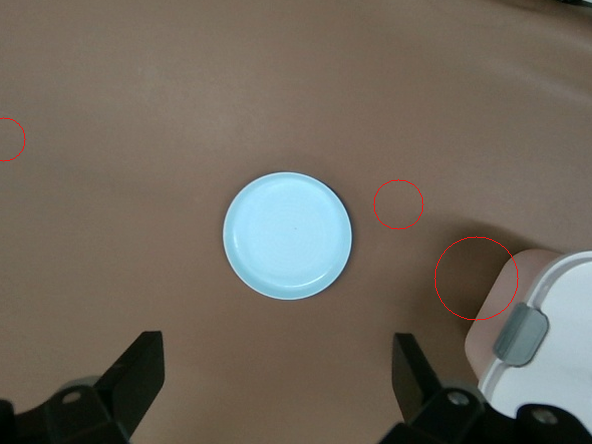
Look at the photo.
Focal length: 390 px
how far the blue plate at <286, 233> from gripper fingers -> 407mm.
